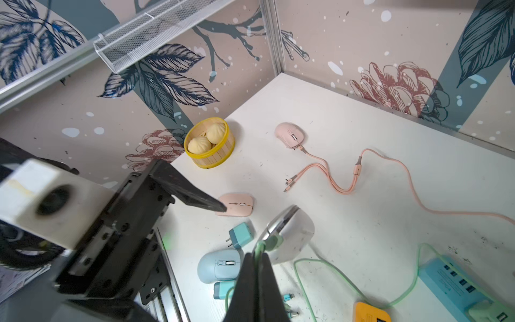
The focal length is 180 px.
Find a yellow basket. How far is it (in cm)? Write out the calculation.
Position in the image: (213, 158)
Edge pixels: (191, 158), (228, 126)
Span in the image = sqrt((228 - 191)^2 + (158 - 126)^2) = 49 px
Real span: about 15.0 cm
Distance from the camera = focal length * real span / span in the image = 180 * 15.0 / 49 = 55.1 cm
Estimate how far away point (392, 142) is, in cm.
47.0
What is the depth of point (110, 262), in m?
0.163
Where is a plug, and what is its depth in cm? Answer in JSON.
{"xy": [240, 235], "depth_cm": 42.4}
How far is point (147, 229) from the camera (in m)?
0.192
